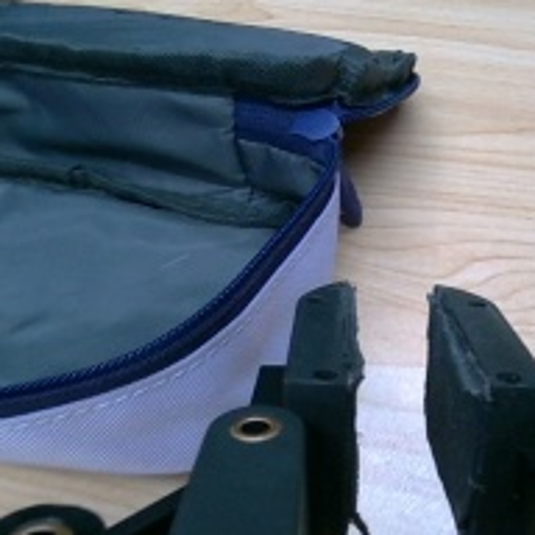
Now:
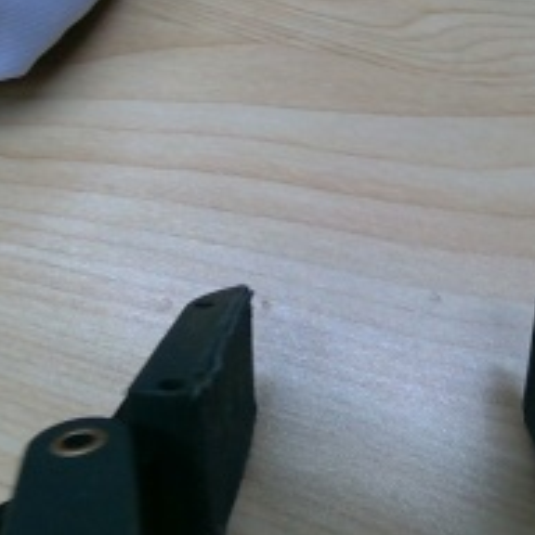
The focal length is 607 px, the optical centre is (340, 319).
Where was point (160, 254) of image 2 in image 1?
hidden
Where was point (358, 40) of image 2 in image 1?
[412, 290]
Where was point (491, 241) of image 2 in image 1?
out of view
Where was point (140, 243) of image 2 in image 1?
hidden
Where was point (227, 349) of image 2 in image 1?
on the gripper
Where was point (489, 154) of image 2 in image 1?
out of view
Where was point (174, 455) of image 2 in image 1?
on the gripper
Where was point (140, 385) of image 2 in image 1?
on the gripper
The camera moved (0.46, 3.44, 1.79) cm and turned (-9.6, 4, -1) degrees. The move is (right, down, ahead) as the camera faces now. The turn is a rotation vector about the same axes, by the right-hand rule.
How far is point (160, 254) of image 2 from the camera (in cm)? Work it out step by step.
Same point in image 1: hidden, so can't triangulate
Depth ≈ 12.6 cm
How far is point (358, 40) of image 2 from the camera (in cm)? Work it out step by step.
Same point in image 1: (412, 290)
Lens distortion: small
With the camera's turn undone = (412, 290) rotated by (9.6, -4, 1) degrees = (372, 188)
Shift in y = 188 − 40 = 148 px
Pixels from centre = 188 − 319 = -131 px
Depth = (focal length × move down − pixels from centre × move ahead) ÷ shift = (607 × 3.44 − (-131) × 1.79) ÷ 148 = (2088.08 − (-234.49)) ÷ 148 = 2322.57 ÷ 148 = 15.7 cm
